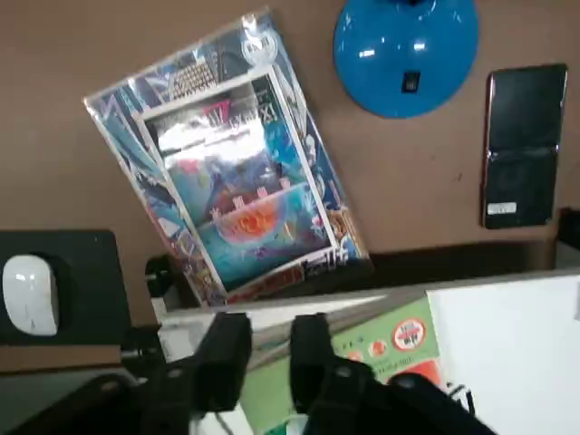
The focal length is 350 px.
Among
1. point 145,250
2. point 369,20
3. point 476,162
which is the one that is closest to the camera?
point 369,20

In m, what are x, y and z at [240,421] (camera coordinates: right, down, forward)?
(-0.050, 0.191, 0.332)

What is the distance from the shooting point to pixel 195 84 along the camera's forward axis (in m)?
0.35

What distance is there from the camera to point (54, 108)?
373 mm

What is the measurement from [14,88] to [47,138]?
0.06 m

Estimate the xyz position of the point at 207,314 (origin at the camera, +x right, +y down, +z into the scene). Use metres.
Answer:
(-0.073, 0.081, 0.301)

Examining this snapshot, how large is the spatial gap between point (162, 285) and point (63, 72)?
24.8cm

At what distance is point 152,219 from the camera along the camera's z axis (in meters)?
0.40

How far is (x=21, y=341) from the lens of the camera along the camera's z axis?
0.46 m

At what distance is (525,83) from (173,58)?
353 millimetres

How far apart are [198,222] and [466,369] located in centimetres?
29.4

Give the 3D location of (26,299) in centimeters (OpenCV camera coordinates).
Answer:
(-32.0, 9.4, 41.7)

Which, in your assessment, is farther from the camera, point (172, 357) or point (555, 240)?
point (555, 240)

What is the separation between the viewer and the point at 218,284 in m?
0.38

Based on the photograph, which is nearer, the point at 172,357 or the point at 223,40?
the point at 172,357

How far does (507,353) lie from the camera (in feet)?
1.03

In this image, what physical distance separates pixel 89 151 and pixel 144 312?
20.5 centimetres

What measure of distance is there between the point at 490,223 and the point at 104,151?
1.430 ft

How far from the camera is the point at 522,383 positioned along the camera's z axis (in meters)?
0.33

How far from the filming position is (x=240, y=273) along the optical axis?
0.39m

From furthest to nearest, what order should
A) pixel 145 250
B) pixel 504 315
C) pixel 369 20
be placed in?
pixel 145 250 > pixel 369 20 > pixel 504 315

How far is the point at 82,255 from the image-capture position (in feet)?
1.38

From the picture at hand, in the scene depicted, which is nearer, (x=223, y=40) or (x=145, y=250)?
(x=223, y=40)
